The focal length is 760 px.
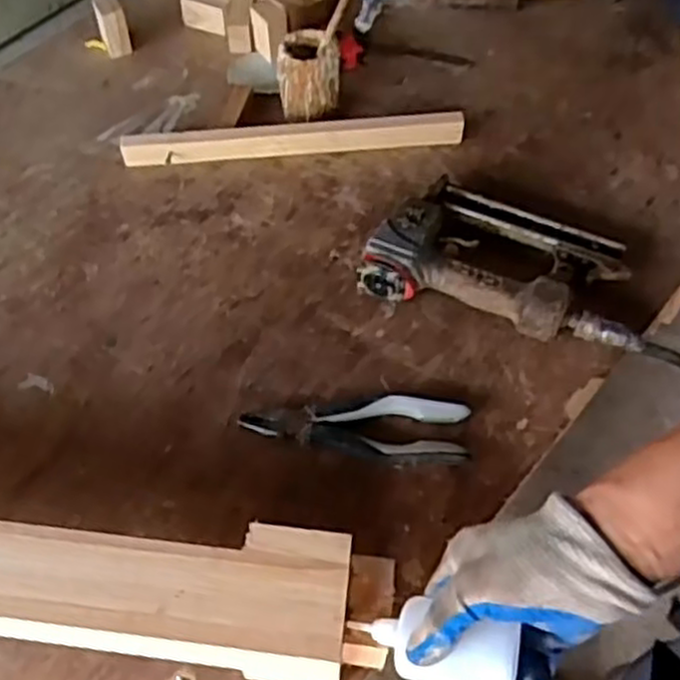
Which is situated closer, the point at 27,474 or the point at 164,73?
the point at 27,474

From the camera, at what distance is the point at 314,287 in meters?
0.766

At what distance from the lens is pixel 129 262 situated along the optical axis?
2.560 ft

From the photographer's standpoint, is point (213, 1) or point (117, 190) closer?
point (117, 190)

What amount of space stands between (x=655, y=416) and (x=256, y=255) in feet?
3.279

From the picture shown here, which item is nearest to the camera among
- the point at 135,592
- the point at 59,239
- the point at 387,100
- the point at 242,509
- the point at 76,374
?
the point at 135,592

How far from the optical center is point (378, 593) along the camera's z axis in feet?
1.689

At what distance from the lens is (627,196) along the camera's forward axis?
0.807m

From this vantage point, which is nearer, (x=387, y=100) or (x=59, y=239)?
(x=59, y=239)

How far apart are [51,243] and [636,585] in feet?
2.097

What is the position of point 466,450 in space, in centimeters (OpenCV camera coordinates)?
(10.7, 9.4, 65.0)

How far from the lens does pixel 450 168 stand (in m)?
0.841

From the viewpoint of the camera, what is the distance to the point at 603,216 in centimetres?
78.5

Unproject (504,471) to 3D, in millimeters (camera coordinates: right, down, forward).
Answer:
(139, 111, 650)

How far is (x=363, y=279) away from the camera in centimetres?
72.6

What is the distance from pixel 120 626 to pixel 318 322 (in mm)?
354

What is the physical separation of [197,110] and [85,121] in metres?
0.137

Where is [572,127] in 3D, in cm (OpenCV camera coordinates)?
(25.8, -23.7, 85.8)

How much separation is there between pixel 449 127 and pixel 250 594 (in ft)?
1.804

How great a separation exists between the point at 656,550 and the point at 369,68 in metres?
0.670

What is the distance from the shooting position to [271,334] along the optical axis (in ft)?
2.420

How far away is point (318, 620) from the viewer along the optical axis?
0.488 metres

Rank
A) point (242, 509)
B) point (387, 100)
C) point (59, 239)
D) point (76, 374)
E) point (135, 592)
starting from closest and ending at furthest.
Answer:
point (135, 592), point (242, 509), point (76, 374), point (59, 239), point (387, 100)
